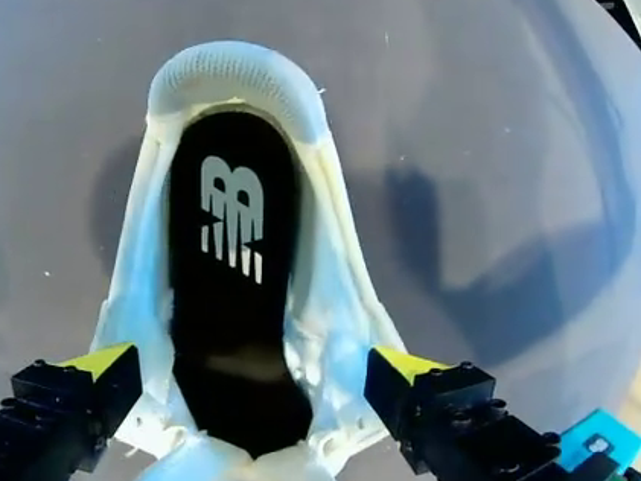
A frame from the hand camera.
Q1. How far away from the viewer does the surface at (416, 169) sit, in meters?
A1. 0.201 meters, roughly.

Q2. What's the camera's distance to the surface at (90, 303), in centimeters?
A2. 16.8 centimeters or so.

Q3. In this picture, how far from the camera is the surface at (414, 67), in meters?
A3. About 0.193 meters from the camera.

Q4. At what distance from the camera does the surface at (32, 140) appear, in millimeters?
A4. That's 144 millimeters.

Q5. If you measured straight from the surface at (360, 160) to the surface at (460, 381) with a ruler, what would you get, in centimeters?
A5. About 14.5 centimeters, straight-line.

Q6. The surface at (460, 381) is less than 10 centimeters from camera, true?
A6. yes

